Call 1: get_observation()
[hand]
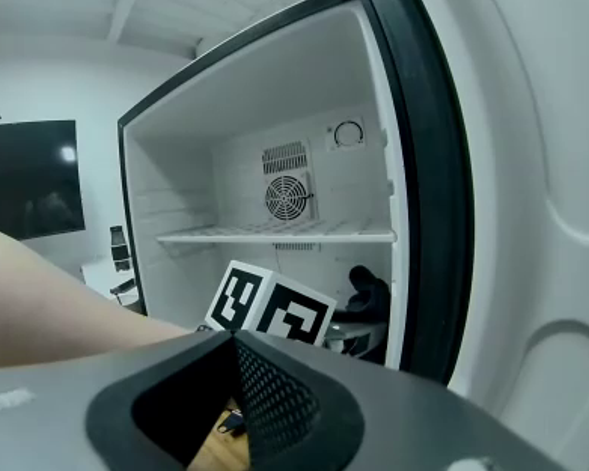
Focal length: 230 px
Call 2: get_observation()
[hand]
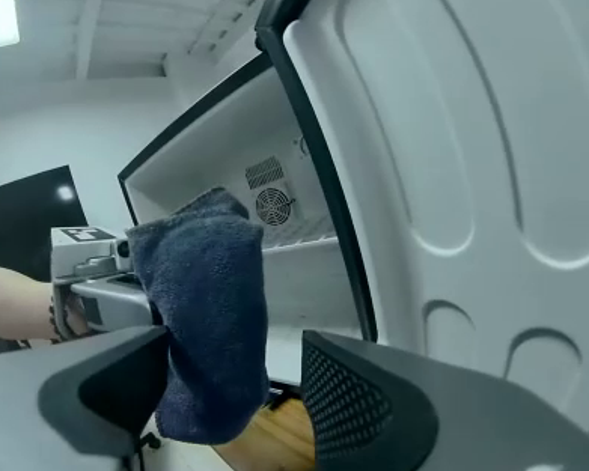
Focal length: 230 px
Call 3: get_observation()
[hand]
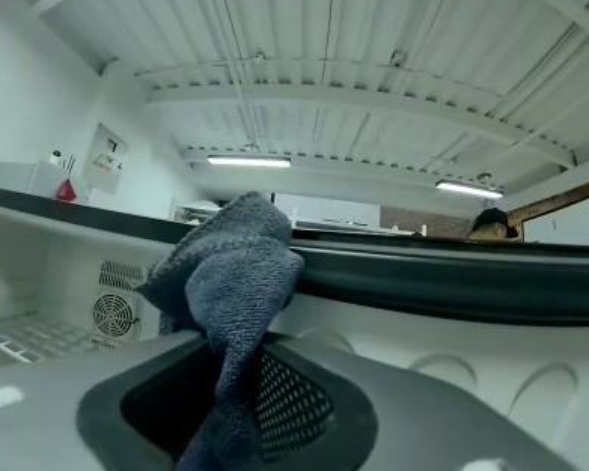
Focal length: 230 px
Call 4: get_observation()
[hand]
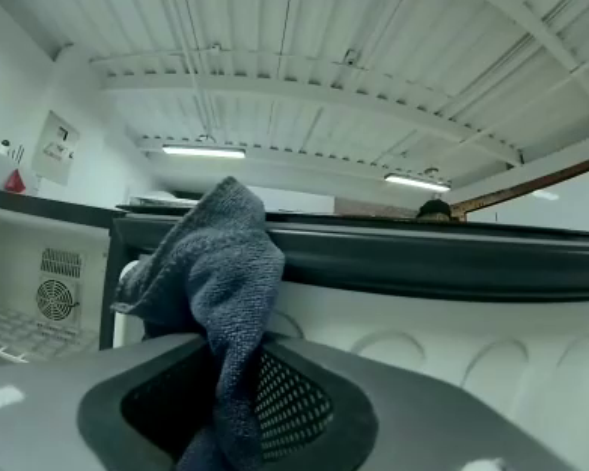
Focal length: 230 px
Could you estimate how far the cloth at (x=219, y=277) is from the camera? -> 8.9 cm
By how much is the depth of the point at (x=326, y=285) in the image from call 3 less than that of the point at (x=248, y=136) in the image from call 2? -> 28.3 cm
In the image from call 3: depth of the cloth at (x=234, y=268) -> 9.2 cm
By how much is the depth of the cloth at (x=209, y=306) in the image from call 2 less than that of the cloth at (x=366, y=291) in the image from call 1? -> 21.1 cm
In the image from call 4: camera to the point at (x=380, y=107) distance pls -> 223.9 cm
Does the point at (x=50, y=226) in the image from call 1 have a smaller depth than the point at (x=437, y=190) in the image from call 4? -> yes
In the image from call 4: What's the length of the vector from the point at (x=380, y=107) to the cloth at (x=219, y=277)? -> 272.1 cm
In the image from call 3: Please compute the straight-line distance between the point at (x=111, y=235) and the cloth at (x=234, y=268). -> 16.0 cm
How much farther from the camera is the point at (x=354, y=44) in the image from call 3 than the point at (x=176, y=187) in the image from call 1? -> 114.1 cm
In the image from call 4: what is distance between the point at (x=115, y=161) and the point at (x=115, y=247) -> 361.5 cm
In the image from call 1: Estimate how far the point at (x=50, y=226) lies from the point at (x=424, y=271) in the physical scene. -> 163.0 cm
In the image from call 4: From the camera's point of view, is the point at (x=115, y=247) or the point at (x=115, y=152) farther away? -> the point at (x=115, y=152)
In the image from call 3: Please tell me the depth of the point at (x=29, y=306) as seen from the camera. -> 24.0 cm
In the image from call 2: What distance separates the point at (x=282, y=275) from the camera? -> 54.4 cm
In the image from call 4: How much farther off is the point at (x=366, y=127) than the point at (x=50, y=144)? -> 157.5 cm
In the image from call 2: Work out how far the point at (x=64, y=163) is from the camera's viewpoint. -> 117.4 cm
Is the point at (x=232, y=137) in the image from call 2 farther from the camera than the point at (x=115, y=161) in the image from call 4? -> no
